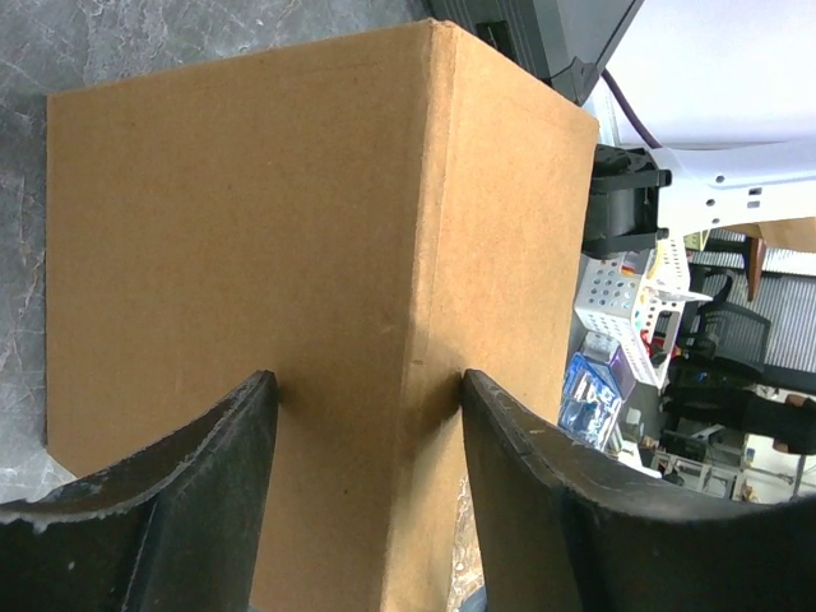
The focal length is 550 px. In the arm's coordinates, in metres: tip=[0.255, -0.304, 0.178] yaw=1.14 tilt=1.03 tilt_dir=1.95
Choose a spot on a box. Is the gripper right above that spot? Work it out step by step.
Box: at (246, 217)
Where the gripper would land: (366, 376)
Error right in the picture: about -0.015 m
Error up in the picture: about 0.043 m
Picture right, in the arm's axes = (cos(yaw), sin(yaw)) = (cos(1.14), sin(1.14)) = (0.418, 0.909)
Picture up, in the arm's axes = (-sin(yaw), cos(yaw)) = (-0.909, 0.418)
Move = error right * picture right + error up * picture up = -0.015 * (0.418, 0.909) + 0.043 * (-0.909, 0.418) = (-0.045, 0.004) m
Goal = tip + move = (0.255, -0.304) + (-0.045, 0.004) = (0.210, -0.300) m
Length of the move = sqrt((-0.045)^2 + 0.004^2) = 0.045 m
Lined up (within 0.02 m)? 0.045 >= 0.02, so no
